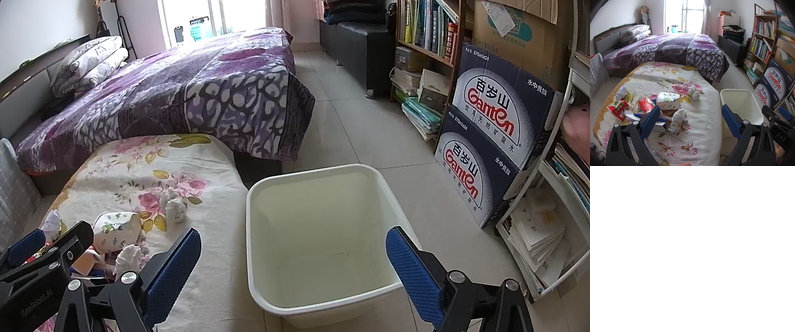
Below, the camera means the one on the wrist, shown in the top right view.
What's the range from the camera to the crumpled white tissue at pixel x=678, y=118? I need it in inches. 8.8
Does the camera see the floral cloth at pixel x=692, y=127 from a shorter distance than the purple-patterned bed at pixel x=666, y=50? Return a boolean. true
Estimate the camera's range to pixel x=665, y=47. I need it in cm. 58.0
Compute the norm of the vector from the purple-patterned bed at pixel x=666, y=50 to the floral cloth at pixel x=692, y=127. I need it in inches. 21.6
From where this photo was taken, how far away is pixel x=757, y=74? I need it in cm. 71.1
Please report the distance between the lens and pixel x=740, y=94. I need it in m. 0.384
